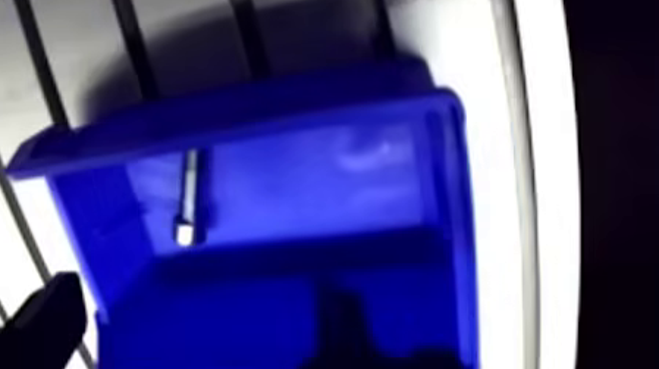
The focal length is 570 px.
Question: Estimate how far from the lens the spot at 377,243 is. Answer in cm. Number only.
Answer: 24.7

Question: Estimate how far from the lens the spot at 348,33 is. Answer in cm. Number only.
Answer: 21.5

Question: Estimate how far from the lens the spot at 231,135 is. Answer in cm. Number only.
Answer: 15.6

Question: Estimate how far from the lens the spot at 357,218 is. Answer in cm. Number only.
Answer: 24.4

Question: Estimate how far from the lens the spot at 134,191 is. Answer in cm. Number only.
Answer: 24.9

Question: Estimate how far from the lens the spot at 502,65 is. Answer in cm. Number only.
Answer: 22.1

